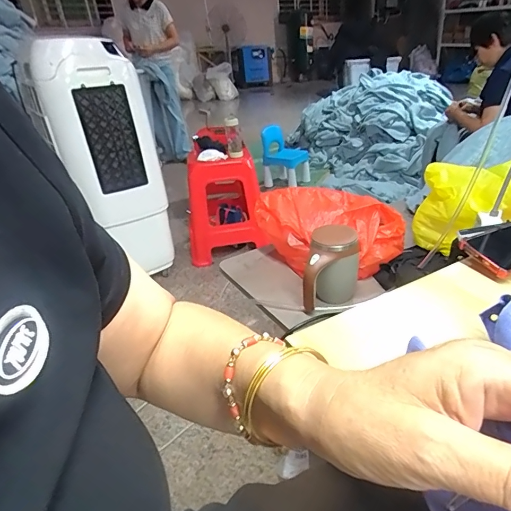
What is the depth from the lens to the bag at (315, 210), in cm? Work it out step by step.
Edge pixels: (256, 221), (406, 228)
Actual size across the line of sight ≈ 33.8 cm
Size in the image = √((406 - 256)² + (228 - 221)²) = 150 px
Focal length ≈ 400 px
Depth = focal length × actual size / size in the image = 400 × 33.8 / 150 = 90.1 cm
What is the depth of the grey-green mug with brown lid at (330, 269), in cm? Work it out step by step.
Edge pixels: (333, 224), (328, 306)
Actual size across the line of sight ≈ 15.1 cm
Size in the image = √((333 - 328)² + (306 - 224)²) = 82 px
Depth = focal length × actual size / size in the image = 400 × 15.1 / 82 = 73.7 cm
